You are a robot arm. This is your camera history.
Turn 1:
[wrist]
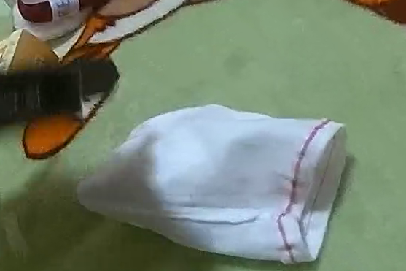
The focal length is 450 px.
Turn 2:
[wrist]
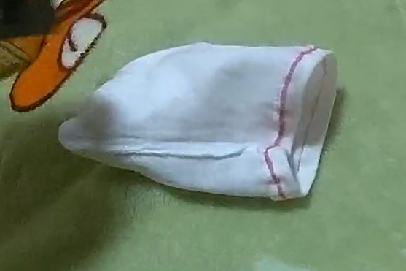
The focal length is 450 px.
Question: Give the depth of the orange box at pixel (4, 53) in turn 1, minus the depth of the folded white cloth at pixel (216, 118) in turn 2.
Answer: 8.4 cm

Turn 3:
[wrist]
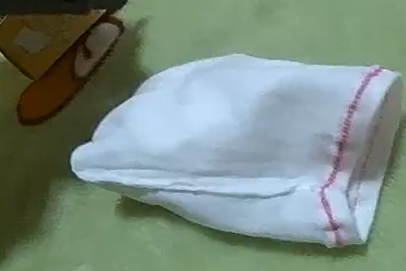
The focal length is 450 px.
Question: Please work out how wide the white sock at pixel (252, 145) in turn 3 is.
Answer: 7.1 cm

